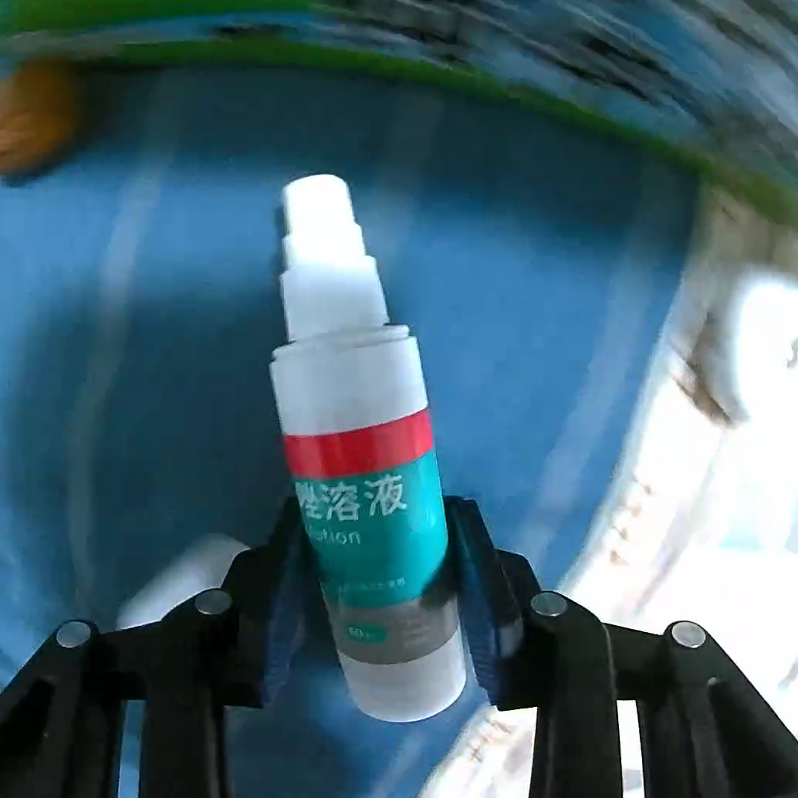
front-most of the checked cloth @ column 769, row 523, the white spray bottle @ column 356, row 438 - the white spray bottle
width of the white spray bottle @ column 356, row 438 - 2.9cm
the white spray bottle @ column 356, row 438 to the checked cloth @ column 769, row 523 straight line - 13.6cm
